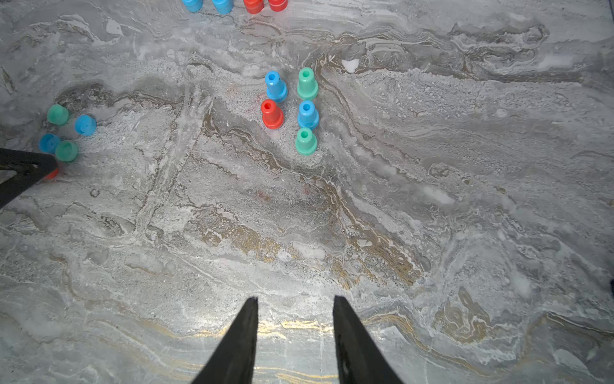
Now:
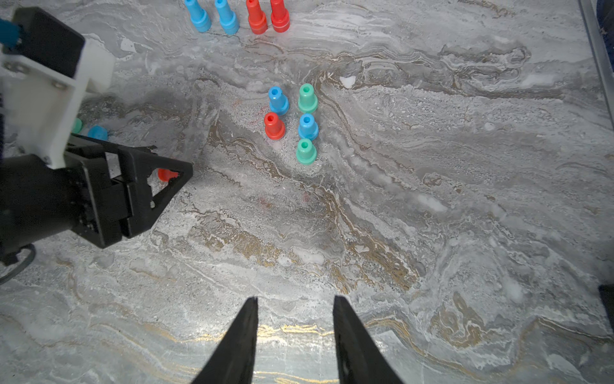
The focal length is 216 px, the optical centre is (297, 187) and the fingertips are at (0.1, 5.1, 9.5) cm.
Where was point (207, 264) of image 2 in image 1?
[204, 259]
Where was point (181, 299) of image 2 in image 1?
[179, 295]
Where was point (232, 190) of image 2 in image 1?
[229, 183]
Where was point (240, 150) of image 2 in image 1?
[236, 140]
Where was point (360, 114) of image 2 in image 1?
[363, 100]
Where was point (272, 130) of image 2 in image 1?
[270, 119]
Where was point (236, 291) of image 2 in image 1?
[235, 287]
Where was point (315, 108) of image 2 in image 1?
[316, 94]
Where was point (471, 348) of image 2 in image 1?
[476, 344]
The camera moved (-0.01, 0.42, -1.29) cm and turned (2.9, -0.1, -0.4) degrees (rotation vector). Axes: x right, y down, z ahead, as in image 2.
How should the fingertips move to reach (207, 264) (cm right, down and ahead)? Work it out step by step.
Same point in image 1: (204, 259)
Lens distortion: small
With the camera's turn undone = (204, 259) rotated by (-2.9, 0.1, 0.4) degrees = (202, 271)
Parallax in y = 271 − 264 = 7 px, too small to triangulate
Depth ≈ 26.8 cm
Right of the camera ≈ -11.2 cm
Down from the camera ≈ 8.9 cm
From the fingertips = (right, down, depth) − fingertips = (-11.2, 8.9, 26.8) − (0.1, 5.1, 9.5) = (-11.3, 3.8, 17.3) cm
If I closed now, would that point be between the fingertips? no
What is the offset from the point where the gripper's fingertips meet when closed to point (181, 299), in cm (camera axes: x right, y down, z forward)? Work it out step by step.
Same point in image 1: (179, 295)
Lens distortion: small
With the camera's turn undone = (179, 295) rotated by (-2.9, 0.1, 0.4) degrees = (175, 308)
Parallax in y = 308 − 299 = 9 px, too small to triangulate
Depth ≈ 26.4 cm
Right of the camera ≈ -14.2 cm
Down from the camera ≈ 12.7 cm
From the fingertips = (right, down, depth) − fingertips = (-14.2, 12.7, 26.4) − (0.1, 5.1, 9.5) = (-14.3, 7.6, 16.9) cm
If I closed now, would that point be between the fingertips? no
